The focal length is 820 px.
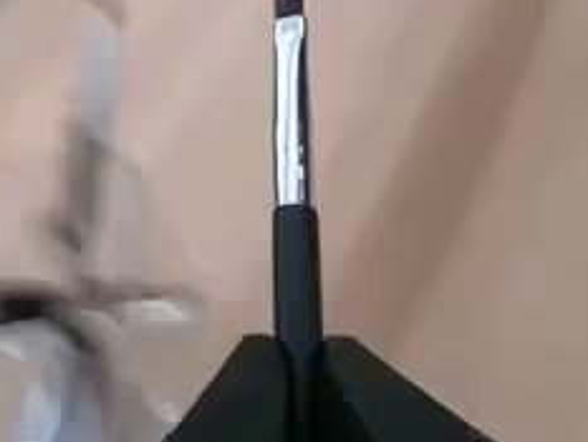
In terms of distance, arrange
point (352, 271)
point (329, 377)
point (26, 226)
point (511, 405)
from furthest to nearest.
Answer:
point (26, 226) → point (352, 271) → point (511, 405) → point (329, 377)

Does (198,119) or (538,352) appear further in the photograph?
(198,119)

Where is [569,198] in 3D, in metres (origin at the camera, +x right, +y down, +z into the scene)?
(0.086, -0.007, 0.265)

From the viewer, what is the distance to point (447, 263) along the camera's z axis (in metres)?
0.260

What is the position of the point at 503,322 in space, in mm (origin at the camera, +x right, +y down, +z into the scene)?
(61, 30, 247)

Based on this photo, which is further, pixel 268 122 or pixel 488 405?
pixel 268 122

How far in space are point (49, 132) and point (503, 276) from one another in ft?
0.591

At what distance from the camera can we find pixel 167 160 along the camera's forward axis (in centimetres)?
30.1

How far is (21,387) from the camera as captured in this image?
0.260 metres

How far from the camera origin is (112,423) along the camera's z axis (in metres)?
0.249

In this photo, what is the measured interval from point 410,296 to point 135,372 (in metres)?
0.090

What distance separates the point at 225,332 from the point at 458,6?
0.154 meters

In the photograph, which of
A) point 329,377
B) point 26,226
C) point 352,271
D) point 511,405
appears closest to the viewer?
point 329,377

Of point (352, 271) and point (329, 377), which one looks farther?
point (352, 271)

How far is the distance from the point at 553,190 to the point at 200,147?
12.3 centimetres

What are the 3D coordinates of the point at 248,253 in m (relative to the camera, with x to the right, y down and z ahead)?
(-0.016, 0.011, 0.274)

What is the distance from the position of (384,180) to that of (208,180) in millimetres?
63

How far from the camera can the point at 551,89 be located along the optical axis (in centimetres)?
28.9

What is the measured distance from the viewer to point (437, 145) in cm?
28.4

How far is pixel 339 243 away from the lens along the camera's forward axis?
27.1 cm

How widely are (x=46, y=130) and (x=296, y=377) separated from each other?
24.8cm

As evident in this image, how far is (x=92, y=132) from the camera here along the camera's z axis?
1.030ft

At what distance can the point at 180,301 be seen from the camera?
0.268m
